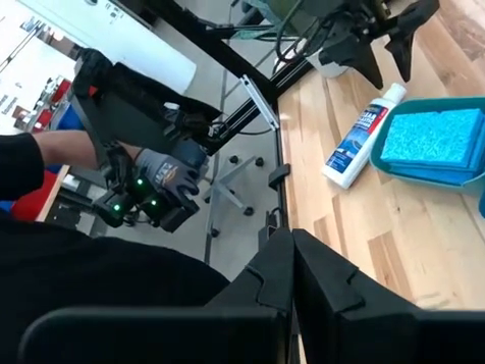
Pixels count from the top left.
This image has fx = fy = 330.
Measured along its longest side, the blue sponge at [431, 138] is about 10.2 centimetres.
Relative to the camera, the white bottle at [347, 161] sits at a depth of 51.3 centimetres.
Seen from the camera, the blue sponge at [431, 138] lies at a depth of 37.6 centimetres.
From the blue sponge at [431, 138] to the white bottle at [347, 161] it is 15.0 centimetres.
